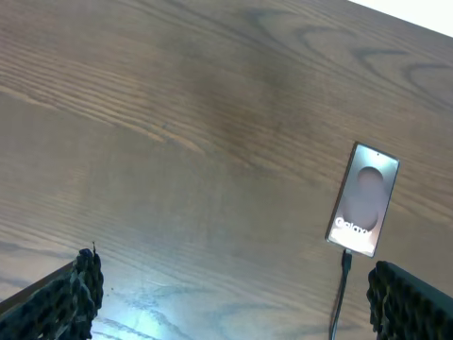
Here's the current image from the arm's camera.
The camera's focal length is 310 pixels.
Do I correct left or right to get aligned with the phone at pixel (369,178)?
Answer:
Right, judging by the image.
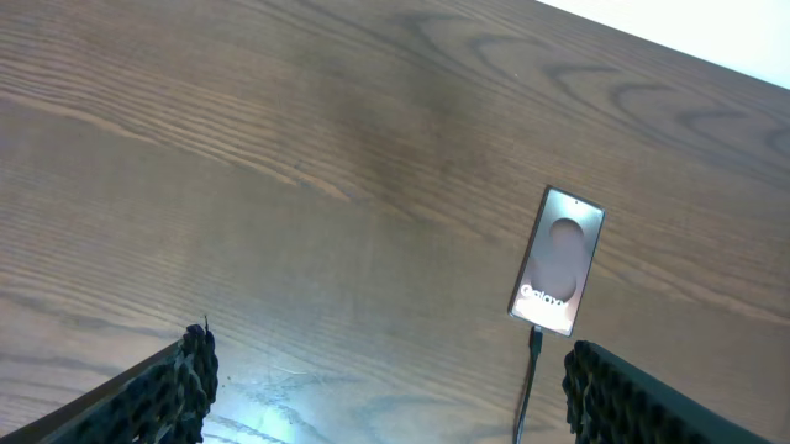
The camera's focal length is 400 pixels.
Do I correct left or right to get aligned with the phone at pixel (565,232)?
Answer:
Right, judging by the image.
